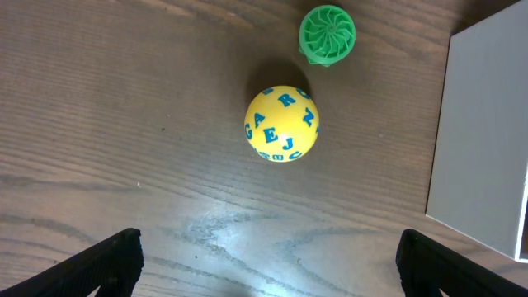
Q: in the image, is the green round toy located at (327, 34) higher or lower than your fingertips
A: Higher.
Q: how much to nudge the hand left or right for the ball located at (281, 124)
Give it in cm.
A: Right by 1.3 cm.
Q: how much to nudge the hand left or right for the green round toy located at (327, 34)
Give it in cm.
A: Right by 5.6 cm.
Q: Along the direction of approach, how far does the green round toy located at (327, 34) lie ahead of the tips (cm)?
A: About 19.2 cm.
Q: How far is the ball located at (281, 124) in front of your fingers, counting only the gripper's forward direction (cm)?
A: About 12.4 cm.
